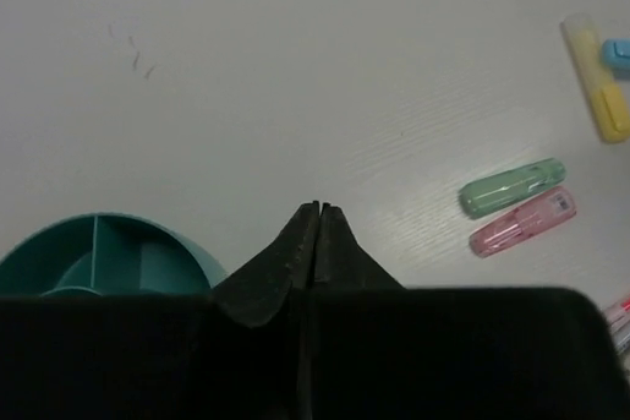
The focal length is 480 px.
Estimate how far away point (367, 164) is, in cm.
38.8
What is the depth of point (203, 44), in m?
0.421
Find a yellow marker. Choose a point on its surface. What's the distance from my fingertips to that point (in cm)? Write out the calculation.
Where the fingertips would meet: at (320, 216), depth ≈ 14.9 cm
Yellow marker: at (604, 94), depth ≈ 39.3 cm
Ahead = object depth - fingertip depth = 39.3 - 14.9 = 24.4 cm
Right of the fingertips ≈ 22.4 cm
Down from the fingertips ≈ -6.9 cm
Distance = √(ahead² + right² + down²) = √(24.4² + 22.4² + (-6.9)²) = 33.8 cm
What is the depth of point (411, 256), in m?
0.367
